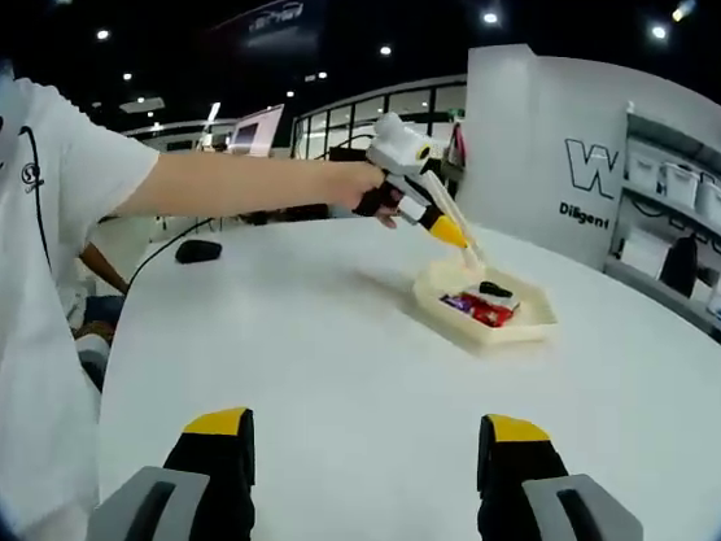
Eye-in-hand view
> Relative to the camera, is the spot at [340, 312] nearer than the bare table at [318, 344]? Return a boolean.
False
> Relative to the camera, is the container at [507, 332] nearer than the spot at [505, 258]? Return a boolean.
True
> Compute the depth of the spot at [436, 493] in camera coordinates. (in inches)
5 inches.
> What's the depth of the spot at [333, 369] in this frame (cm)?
23 centimetres.
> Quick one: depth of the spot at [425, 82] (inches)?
129 inches.
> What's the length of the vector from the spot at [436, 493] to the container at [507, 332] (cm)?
19 centimetres.
